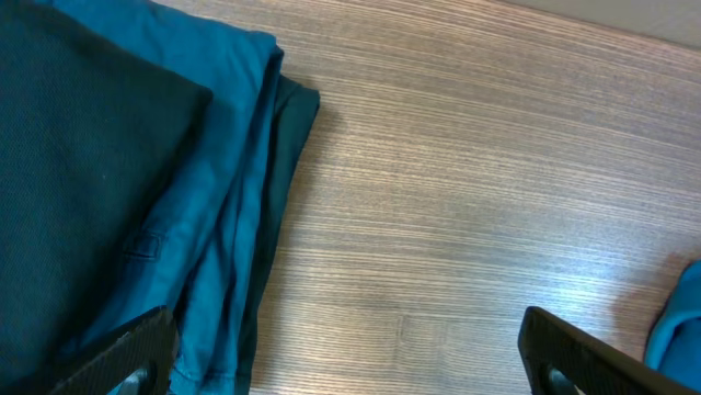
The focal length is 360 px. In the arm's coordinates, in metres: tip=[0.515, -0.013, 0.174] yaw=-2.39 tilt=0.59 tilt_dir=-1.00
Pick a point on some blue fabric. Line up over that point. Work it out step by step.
Blue fabric: at (673, 352)
Going straight down, the gripper lands at: (320, 269)
Gap right in the picture ~ 0.297 m
Gap up in the picture ~ -0.068 m
Picture right, in the arm's axes = (cos(yaw), sin(yaw)) = (cos(-2.39), sin(-2.39)) = (-0.731, -0.683)
Picture up, in the arm's axes = (-sin(yaw), cos(yaw)) = (0.683, -0.731)
Move = gap right * picture right + gap up * picture up = 0.297 * (-0.731, -0.683) + (-0.068) * (0.683, -0.731) = (-0.264, -0.153) m
Goal = tip + move = (0.515, -0.013) + (-0.264, -0.153) = (0.251, -0.166) m
Length of the move = sqrt((-0.264)**2 + (-0.153)**2) = 0.305 m
Lined up to begin with (within 0.02 m)? 0.305 >= 0.02, so no
